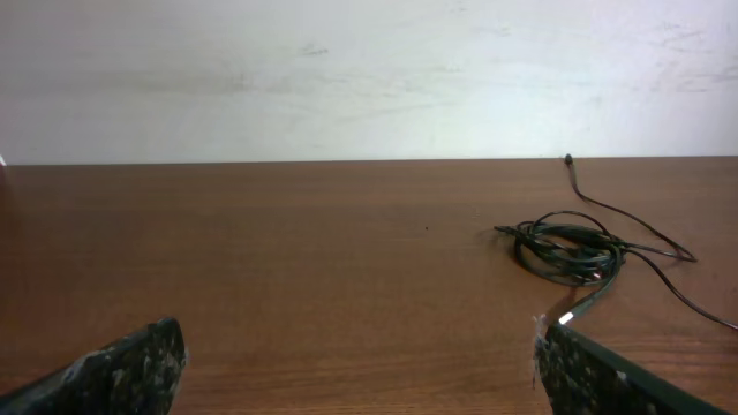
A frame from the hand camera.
Any idea how far pixel 314,100 is from pixel 671,172? I need it in cm. No need to be exact. Answer in a sentence.
Measured point to point, pixel 314,100 and pixel 671,172 are 58 cm apart.

How far is pixel 314,100 from me, looking through this camera? I need it in cm. No need to be exact. Answer in a sentence.
The distance between the lens and pixel 314,100 is 57 cm.

Pick the farther one: pixel 232,329 or pixel 114,246. Answer in a sentence.
Looking at pixel 232,329 and pixel 114,246, the one further back is pixel 114,246.

How far off is pixel 179,45 from whoever took this picture? I need it in cm. No need to be exact. Answer in a sentence.
Pixel 179,45 sits 52 cm from the camera.

depth of pixel 671,172
I need it in cm. No need to be exact. Answer in a sentence.
The z-distance from the camera to pixel 671,172 is 60 cm.

What's the length of the vector from pixel 602,224 to pixel 685,133? I need it in cm. No need to be exact. Answer in a sentence.
The distance from pixel 602,224 to pixel 685,133 is 34 cm.

how far away is pixel 602,224 from the camera in this shot
I need it in cm. No need to be exact. Answer in a sentence.
From where the picture was taken, pixel 602,224 is about 46 cm away.

